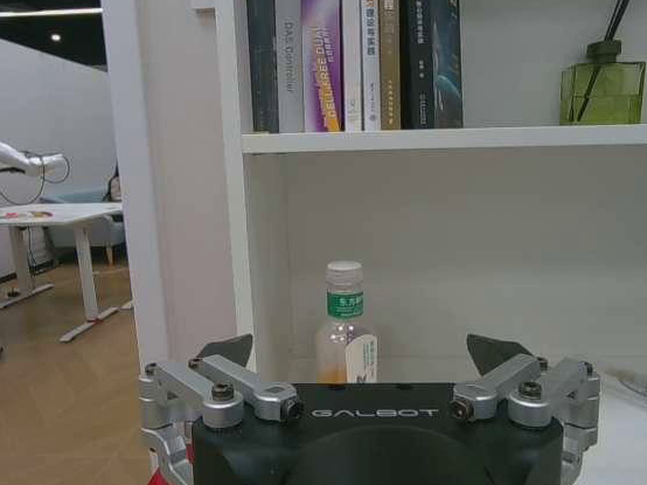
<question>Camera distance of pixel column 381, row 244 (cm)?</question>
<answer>It's 70.6 centimeters away.</answer>
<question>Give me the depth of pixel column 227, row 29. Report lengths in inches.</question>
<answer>It's roughly 17.1 inches from the lens.</answer>
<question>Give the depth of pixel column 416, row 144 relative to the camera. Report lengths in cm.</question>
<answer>Close to 44.0 centimeters.</answer>
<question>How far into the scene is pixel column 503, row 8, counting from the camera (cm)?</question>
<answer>Maybe 62.2 centimeters.</answer>
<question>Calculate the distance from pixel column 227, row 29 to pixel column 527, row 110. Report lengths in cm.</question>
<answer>That's roughly 43.7 centimeters.</answer>
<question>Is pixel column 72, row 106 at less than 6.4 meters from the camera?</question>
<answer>yes</answer>
